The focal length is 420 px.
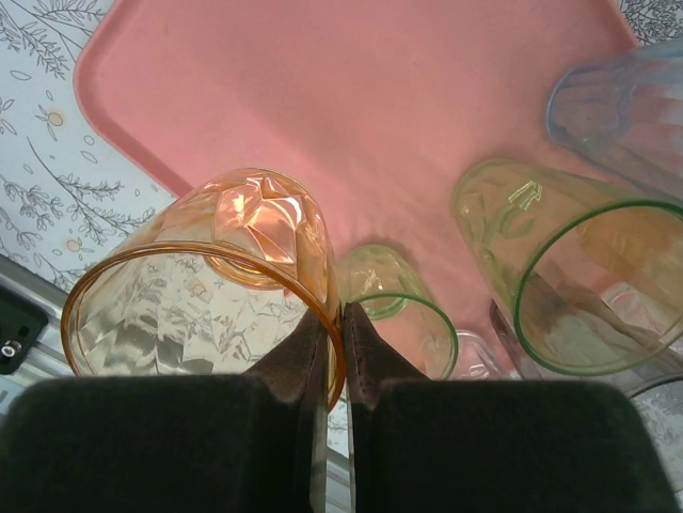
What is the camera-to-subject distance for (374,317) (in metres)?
0.330

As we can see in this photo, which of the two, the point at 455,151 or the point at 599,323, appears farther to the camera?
the point at 455,151

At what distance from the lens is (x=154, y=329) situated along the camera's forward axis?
5.82 inches

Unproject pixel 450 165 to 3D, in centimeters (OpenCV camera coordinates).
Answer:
(7.4, -6.1, 28.8)

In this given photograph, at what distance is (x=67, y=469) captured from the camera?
0.031 meters

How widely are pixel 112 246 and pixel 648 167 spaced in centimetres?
32.8

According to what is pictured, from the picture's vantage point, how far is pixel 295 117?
271 mm

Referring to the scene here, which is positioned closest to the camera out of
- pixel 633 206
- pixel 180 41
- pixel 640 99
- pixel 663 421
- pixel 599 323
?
pixel 633 206

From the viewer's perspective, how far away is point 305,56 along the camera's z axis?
25.6 centimetres

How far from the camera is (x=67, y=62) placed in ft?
0.839

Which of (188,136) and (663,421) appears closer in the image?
(188,136)

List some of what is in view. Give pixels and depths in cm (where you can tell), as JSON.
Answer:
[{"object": "amber glass", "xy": [213, 278]}, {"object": "pink tray", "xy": [320, 96], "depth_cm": 26.6}]

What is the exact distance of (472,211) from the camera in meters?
0.250

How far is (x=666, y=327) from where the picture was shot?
182 millimetres

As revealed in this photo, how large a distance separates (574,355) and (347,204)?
16.8 cm

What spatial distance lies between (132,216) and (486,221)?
0.238 metres

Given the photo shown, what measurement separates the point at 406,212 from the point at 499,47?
11.9 centimetres

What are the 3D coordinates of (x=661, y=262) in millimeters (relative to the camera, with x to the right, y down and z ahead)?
(133, 3, 174)
